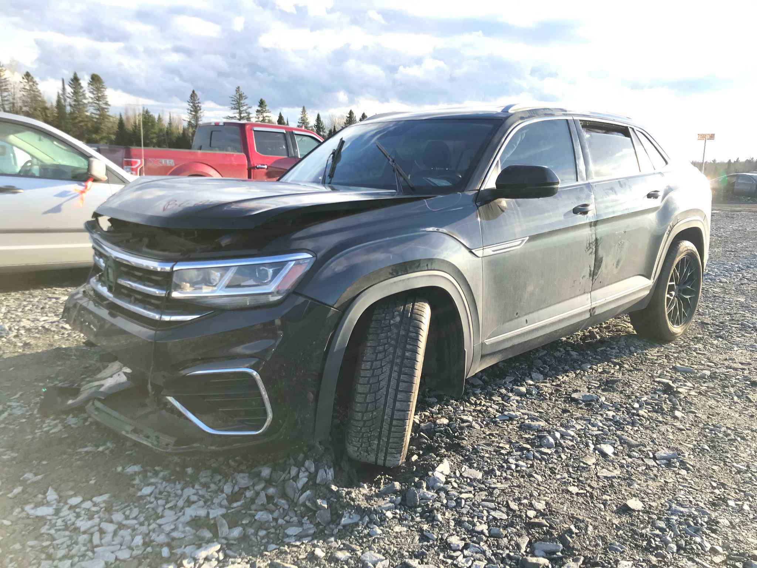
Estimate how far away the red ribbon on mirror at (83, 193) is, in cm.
566.8
